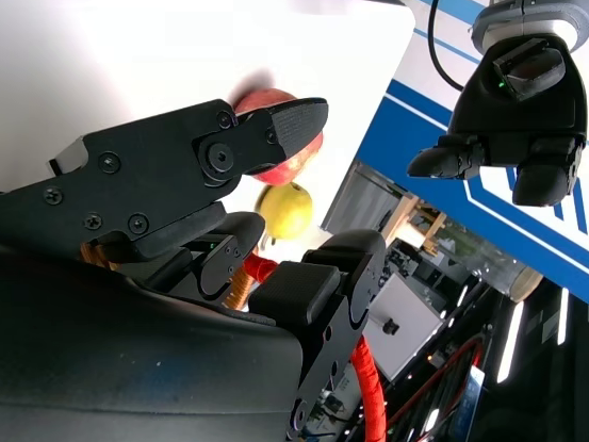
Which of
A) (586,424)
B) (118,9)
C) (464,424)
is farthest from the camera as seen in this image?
(464,424)

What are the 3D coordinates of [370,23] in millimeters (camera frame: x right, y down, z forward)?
(89, -231, 496)

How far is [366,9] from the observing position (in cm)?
46.2

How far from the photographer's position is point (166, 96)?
275 millimetres

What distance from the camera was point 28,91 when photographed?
0.195m

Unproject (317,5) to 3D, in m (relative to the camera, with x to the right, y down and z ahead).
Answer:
(0.021, -0.189, 0.373)

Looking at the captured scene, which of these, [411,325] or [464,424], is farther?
[464,424]

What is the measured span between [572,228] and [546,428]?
114.96 inches

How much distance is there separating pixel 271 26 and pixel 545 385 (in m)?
4.088

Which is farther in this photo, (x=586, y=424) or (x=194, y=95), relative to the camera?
(x=586, y=424)

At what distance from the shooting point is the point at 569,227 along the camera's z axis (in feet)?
3.451

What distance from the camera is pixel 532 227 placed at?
1.112 meters

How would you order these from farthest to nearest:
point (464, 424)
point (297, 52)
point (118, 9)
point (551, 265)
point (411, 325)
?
point (464, 424)
point (411, 325)
point (551, 265)
point (297, 52)
point (118, 9)

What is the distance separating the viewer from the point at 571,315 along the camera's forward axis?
3.761 m

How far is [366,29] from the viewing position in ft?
1.633

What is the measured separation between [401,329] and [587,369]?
247.7 cm

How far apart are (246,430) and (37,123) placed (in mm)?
193

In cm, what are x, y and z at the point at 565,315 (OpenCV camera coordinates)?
(251.9, 88.2, 378.7)

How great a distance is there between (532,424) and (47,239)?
162.21 inches

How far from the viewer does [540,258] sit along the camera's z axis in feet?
3.711

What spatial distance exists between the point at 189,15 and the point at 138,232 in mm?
219

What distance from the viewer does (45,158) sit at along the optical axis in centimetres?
22.3
